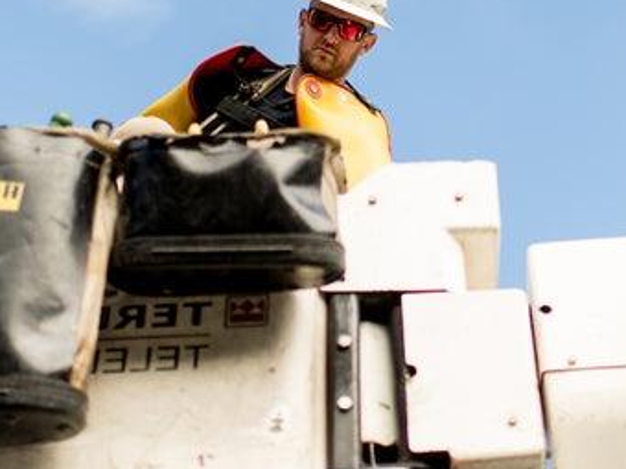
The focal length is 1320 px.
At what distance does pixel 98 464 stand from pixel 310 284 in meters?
0.45

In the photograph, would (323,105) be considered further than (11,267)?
Yes

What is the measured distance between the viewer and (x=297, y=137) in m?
2.21

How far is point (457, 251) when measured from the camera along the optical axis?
8.45 ft

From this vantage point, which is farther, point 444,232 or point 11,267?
point 444,232

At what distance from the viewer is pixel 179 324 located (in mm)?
2333

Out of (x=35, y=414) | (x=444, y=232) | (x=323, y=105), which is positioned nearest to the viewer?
(x=35, y=414)

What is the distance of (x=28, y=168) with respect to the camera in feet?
7.12

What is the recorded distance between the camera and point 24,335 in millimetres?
2029

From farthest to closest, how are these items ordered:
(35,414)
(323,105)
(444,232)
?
(323,105)
(444,232)
(35,414)

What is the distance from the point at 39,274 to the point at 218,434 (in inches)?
15.6

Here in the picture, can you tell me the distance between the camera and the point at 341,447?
2290 mm

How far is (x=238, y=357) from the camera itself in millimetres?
2272

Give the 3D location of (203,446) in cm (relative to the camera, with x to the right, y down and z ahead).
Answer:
(-18, 35, 219)

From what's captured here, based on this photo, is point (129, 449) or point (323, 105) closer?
point (129, 449)

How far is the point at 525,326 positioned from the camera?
2.44 metres

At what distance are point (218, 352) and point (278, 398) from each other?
142 millimetres

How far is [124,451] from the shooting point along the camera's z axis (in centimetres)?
222

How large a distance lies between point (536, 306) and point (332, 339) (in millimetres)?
463

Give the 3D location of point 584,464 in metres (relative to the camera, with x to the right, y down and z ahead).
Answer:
(0.51, 0.43, 2.45)

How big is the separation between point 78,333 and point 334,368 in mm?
499

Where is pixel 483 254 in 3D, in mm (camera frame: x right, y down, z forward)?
(338, 41, 2605)

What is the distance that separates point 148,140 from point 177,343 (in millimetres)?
358
